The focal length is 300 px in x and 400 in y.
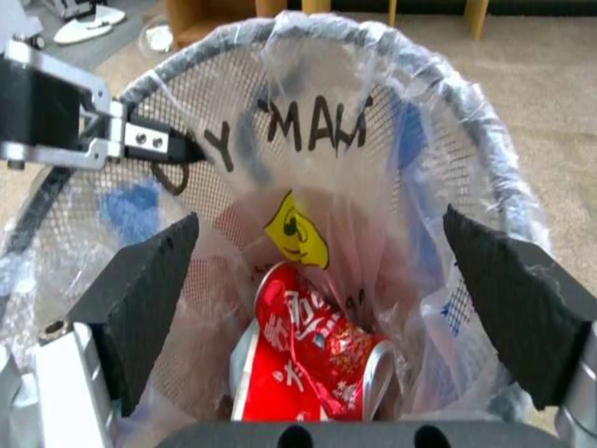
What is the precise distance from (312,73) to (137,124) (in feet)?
0.383

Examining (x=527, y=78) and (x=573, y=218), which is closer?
(x=573, y=218)

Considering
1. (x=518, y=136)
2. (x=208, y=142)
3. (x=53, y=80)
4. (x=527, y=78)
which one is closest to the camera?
(x=53, y=80)

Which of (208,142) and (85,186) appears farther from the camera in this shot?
(208,142)

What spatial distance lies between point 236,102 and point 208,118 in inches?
0.91

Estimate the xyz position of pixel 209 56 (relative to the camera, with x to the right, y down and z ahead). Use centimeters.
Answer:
(-6.3, -8.6, 21.0)

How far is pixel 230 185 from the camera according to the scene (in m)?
0.257

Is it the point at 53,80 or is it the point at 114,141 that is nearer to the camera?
the point at 53,80

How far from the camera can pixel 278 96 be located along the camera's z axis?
22.1 centimetres

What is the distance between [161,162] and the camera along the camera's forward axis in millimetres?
208

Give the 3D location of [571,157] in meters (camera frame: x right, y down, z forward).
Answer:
(0.700, -0.126, 0.775)

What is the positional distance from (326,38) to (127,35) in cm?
169.2

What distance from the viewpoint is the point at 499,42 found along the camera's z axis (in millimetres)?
1198

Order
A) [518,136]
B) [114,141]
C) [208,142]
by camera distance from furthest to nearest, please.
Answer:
[518,136], [208,142], [114,141]

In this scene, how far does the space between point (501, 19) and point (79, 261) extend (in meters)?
1.679

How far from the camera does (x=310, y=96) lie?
214 mm

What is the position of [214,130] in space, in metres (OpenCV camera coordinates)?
(-0.065, -0.053, 0.232)

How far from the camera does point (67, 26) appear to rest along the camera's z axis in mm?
1516

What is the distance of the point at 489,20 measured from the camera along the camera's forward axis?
1.323 metres

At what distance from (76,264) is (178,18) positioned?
1308mm

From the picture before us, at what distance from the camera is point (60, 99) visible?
0.497 feet

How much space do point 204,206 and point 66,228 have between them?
0.097 meters

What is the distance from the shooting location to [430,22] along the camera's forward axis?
1.370 metres
